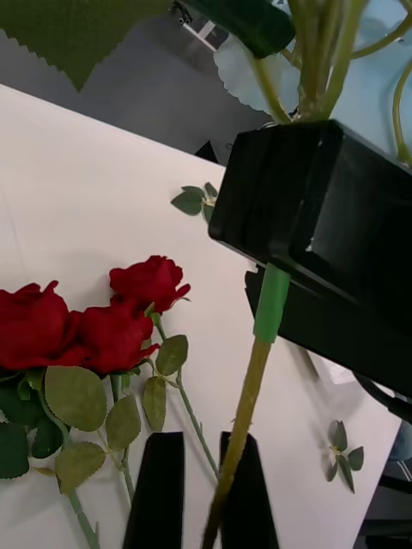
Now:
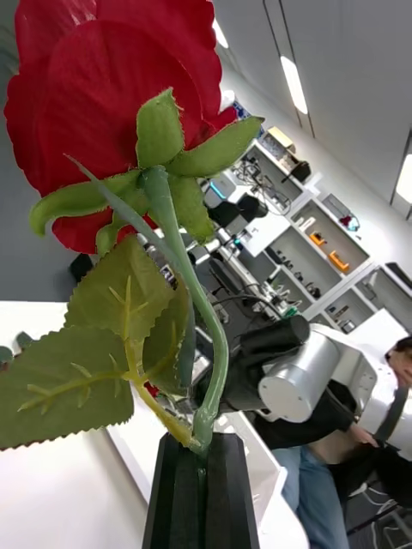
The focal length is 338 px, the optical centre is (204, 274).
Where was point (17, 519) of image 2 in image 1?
[221, 304]
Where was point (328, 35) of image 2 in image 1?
out of view
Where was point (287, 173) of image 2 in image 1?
out of view
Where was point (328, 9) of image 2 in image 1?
out of view
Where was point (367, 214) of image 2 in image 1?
out of view
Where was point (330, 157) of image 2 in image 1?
out of view
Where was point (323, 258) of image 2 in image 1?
out of view
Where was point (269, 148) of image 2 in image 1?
out of view
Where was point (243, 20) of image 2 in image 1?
out of view
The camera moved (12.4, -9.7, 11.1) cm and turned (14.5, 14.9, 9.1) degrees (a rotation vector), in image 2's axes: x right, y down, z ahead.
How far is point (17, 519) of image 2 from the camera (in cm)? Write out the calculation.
Same point in image 1: (221, 304)
Lens distortion: small
Corrected for the turn = (221, 304) rotated by (-14.5, -14.9, -9.1) degrees = (143, 400)
Shift in x = 143 − 17 = 126 px
Pixels from centre = 143 − 204 = -61 px
Depth = (focal length × move right − pixels from centre × move ahead) ÷ shift = (338 × 12.4 − (-61) × 11.1) ÷ 126 = (4191.2 − (-677.1)) ÷ 126 = 4868.3 ÷ 126 = 38.6 cm
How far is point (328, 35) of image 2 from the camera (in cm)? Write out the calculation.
Same point in image 1: out of view, so can't triangulate
Depth by eye ≈ 343.2 cm
